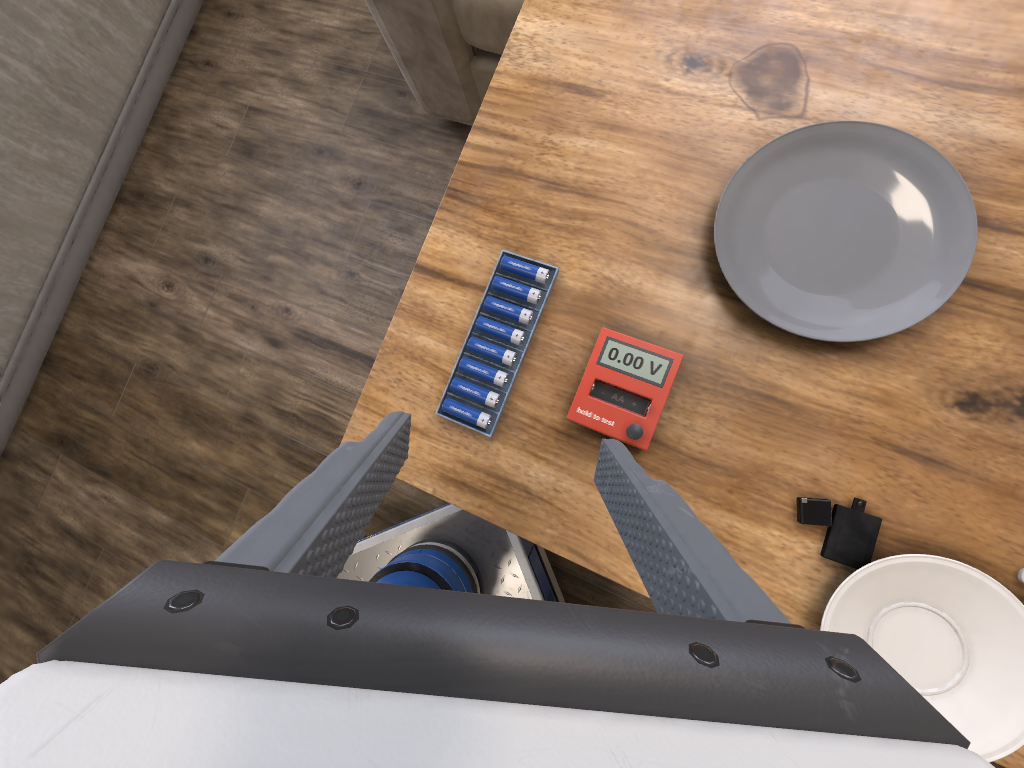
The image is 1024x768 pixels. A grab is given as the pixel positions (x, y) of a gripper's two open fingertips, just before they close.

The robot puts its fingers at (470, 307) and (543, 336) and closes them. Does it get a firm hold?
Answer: Yes

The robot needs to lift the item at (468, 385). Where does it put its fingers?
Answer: [[458, 327], [537, 356]]

